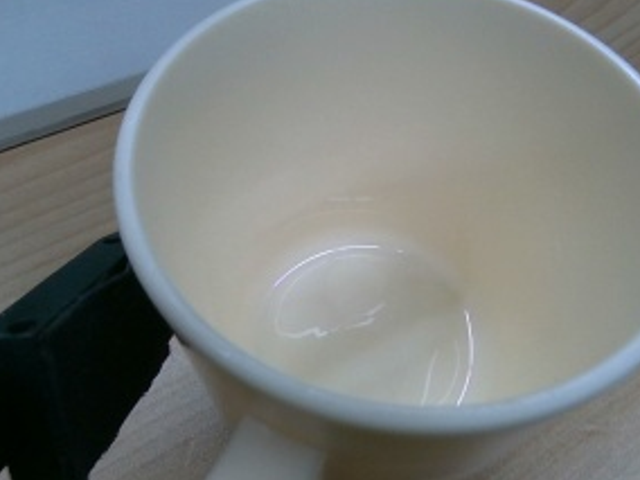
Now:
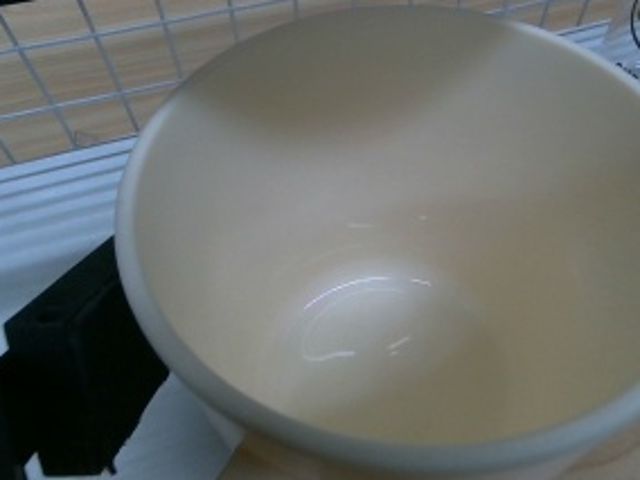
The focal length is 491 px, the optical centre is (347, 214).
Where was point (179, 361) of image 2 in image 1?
on the gripper
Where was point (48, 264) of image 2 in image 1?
out of view
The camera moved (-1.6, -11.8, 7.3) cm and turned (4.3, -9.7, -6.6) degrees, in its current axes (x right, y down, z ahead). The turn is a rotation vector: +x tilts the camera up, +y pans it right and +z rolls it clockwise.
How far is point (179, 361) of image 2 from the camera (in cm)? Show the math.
Same point in image 1: it moves with the camera, so can't triangulate
Depth ≈ 5.3 cm
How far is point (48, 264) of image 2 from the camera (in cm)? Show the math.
Same point in image 1: out of view, so can't triangulate
Depth ≈ 16.8 cm
